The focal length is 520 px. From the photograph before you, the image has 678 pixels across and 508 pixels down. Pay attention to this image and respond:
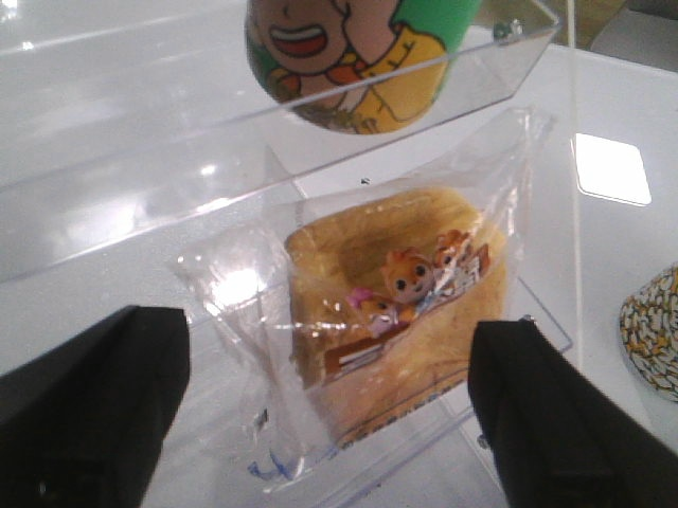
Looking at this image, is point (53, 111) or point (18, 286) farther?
point (53, 111)

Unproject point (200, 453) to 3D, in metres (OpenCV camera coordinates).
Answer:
(-0.075, 0.121, 0.283)

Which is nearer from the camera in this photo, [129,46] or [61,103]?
[61,103]

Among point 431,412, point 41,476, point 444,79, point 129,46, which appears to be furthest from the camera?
point 129,46

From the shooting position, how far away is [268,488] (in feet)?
0.922

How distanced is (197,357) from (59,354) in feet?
0.772

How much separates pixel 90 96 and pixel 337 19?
0.329 meters

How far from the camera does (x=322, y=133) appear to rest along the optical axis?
15.4 cm

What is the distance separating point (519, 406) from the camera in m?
0.082

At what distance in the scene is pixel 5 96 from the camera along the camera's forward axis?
0.385 metres

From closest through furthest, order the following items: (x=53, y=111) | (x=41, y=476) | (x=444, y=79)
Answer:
(x=41, y=476) < (x=444, y=79) < (x=53, y=111)

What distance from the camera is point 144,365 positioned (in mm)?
89

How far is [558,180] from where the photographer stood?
456 mm

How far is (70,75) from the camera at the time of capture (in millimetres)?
408

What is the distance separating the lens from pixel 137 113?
40.1 centimetres

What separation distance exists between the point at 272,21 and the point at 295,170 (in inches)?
1.67

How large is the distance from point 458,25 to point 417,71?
0.055 ft

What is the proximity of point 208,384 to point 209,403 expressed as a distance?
0.036 ft

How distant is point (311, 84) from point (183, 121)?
0.281 m

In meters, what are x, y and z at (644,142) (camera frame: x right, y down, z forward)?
(0.295, -0.085, 0.507)

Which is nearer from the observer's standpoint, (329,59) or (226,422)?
(329,59)

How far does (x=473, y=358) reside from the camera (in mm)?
107

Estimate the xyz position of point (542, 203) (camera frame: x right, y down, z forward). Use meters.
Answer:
(0.170, -0.022, 0.437)
